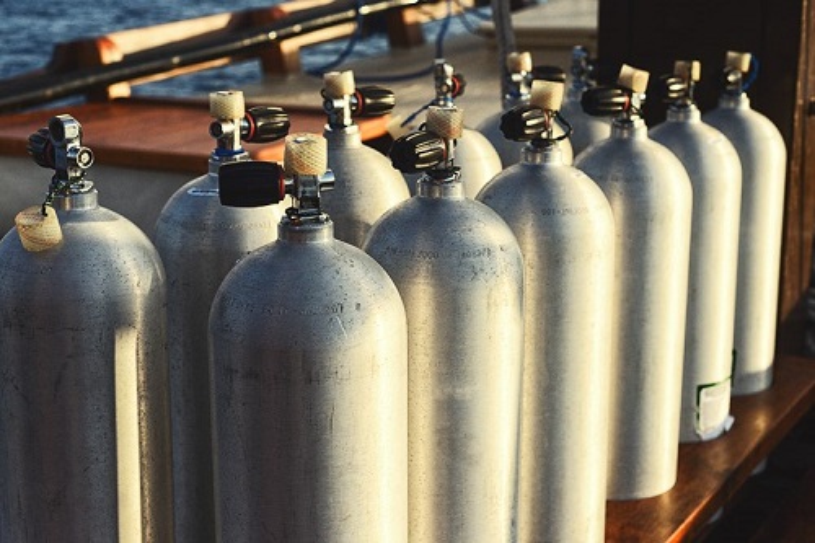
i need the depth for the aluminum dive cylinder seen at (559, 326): 2.70 m
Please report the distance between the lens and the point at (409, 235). 2.46 m
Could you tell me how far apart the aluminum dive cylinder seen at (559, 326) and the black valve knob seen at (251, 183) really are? 0.52 m
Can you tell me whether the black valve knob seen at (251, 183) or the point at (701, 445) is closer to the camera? The black valve knob seen at (251, 183)
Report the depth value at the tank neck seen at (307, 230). 2.32 m
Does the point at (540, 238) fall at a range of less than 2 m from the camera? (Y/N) N
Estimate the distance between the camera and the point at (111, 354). 2.37 m
